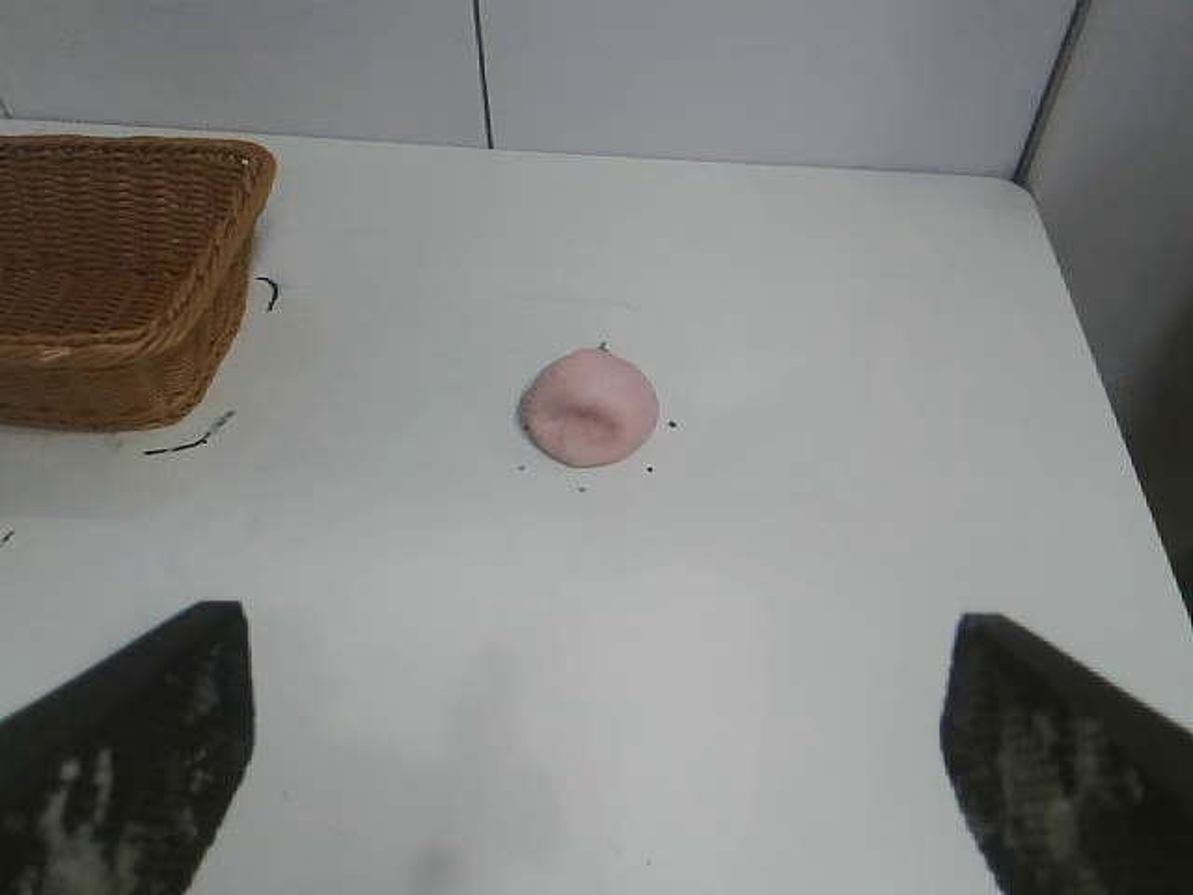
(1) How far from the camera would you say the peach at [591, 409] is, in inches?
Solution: 18 in
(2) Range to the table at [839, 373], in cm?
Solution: 53 cm
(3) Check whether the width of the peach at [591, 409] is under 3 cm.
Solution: No
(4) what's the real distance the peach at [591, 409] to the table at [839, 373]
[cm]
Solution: 16 cm
